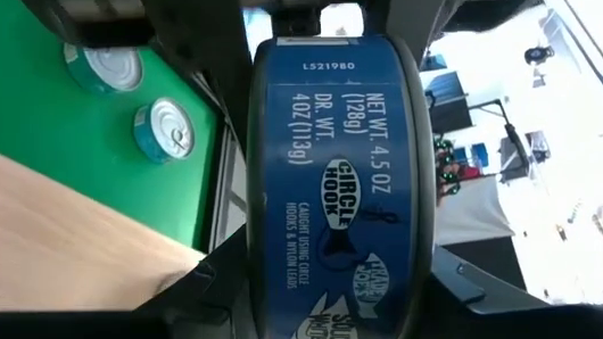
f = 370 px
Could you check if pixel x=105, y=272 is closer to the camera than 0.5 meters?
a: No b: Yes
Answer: b
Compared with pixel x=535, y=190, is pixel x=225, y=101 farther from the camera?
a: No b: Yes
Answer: a
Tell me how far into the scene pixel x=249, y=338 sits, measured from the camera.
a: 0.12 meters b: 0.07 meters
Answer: b
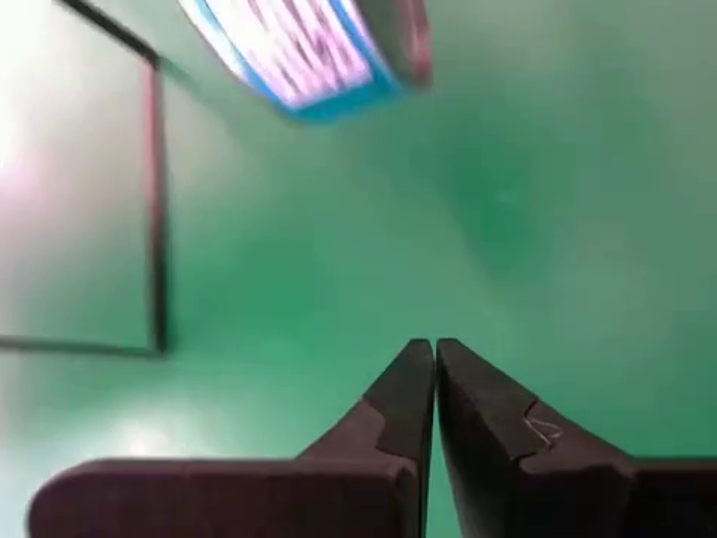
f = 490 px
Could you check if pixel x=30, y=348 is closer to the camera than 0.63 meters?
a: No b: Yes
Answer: b
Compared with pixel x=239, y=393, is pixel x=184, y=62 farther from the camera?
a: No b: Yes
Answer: b
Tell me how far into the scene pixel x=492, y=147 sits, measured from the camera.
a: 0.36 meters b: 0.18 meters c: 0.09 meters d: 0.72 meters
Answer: b
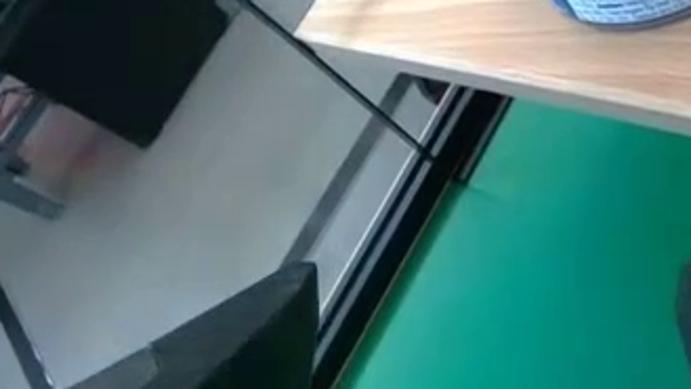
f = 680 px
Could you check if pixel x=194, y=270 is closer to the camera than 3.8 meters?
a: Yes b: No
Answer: a
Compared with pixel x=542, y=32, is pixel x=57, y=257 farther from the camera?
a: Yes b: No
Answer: a
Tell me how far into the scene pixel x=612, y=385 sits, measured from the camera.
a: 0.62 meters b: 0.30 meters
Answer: b
